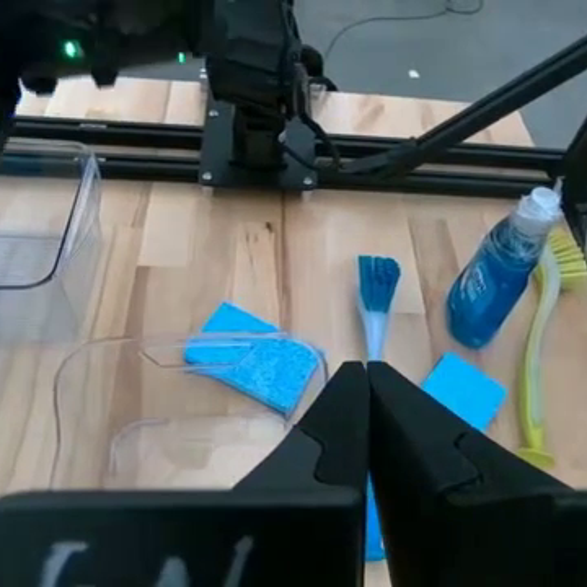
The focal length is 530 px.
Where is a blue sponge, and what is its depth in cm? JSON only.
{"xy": [268, 366], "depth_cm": 44.4}
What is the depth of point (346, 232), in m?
0.560
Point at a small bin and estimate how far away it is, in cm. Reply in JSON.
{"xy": [10, 214], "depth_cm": 52.0}
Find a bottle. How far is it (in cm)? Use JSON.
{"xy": [488, 287], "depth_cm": 44.0}
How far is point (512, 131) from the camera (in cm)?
69.1
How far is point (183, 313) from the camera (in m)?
0.478
